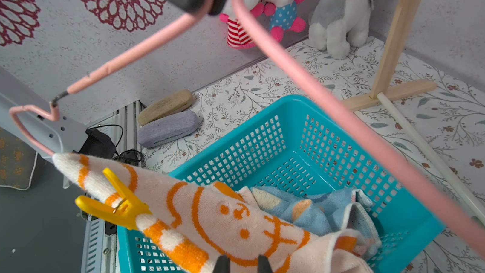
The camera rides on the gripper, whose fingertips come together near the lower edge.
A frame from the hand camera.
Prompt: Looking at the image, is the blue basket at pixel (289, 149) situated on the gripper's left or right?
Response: right

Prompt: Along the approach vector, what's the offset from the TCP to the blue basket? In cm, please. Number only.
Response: 30.9

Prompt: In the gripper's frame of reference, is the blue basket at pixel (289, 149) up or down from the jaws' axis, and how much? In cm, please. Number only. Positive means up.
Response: -8.7

